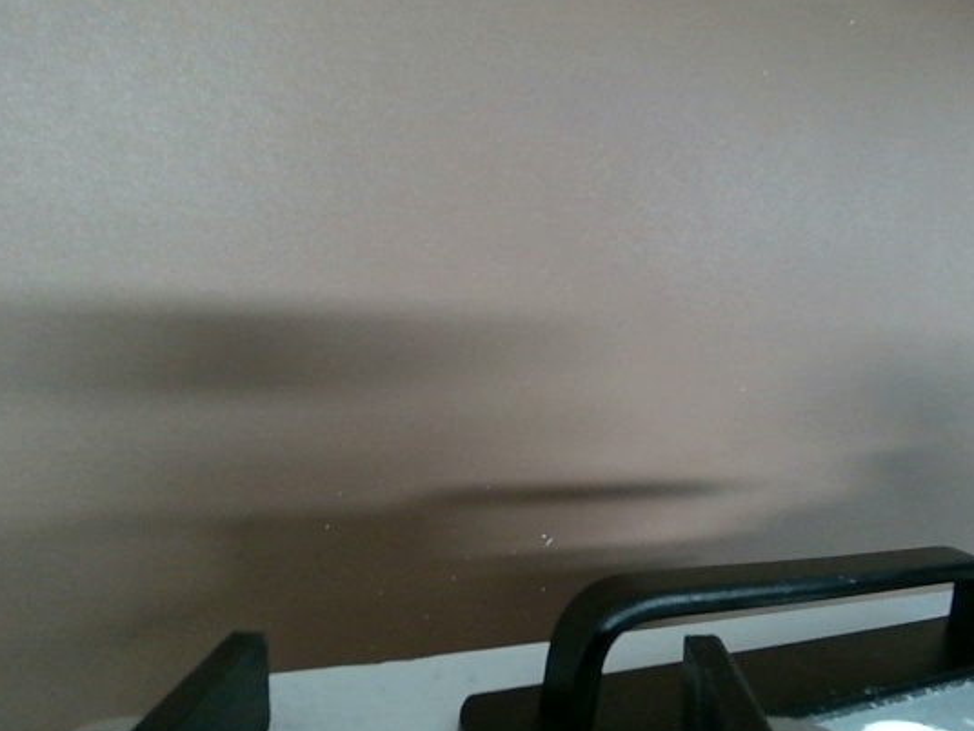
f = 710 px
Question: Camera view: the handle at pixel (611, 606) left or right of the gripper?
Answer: right

